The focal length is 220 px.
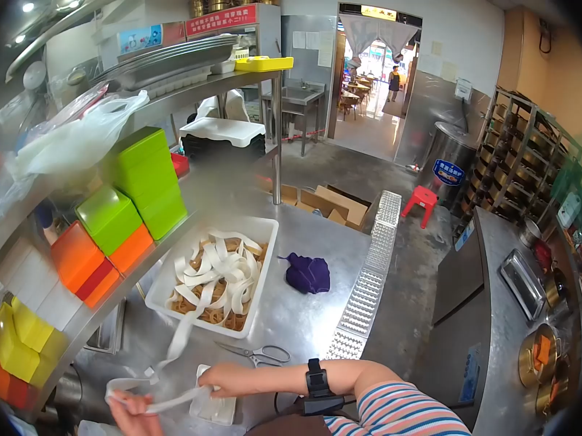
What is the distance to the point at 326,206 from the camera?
1660 millimetres

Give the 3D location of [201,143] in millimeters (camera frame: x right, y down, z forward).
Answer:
(-286, -242, 654)

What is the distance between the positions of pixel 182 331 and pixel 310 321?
1.238 ft

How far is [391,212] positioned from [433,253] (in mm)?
616

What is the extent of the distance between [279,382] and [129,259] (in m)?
0.395

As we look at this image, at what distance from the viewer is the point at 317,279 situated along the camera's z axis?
27.84 inches

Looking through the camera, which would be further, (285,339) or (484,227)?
(484,227)

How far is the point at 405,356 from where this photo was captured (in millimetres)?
1170

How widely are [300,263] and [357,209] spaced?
107.3cm

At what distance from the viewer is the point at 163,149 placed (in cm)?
38.5

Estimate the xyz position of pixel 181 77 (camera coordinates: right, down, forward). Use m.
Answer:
(-0.231, -0.298, 0.365)

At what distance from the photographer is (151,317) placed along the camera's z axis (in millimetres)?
598

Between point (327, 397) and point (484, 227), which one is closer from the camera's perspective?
point (327, 397)

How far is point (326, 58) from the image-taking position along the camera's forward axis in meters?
2.297

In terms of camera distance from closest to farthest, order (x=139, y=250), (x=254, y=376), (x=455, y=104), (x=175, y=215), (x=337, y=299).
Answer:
(x=254, y=376)
(x=139, y=250)
(x=175, y=215)
(x=337, y=299)
(x=455, y=104)

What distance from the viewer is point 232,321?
22.99 inches

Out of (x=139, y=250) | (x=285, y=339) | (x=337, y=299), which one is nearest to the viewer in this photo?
(x=139, y=250)

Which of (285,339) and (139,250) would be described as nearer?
(139,250)

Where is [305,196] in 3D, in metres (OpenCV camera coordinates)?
(0.117, -0.166, 1.760)

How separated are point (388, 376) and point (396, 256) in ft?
5.516

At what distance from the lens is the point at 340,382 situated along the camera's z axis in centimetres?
29.8

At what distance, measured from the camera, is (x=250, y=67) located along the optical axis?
0.484 m

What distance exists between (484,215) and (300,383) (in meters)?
1.410
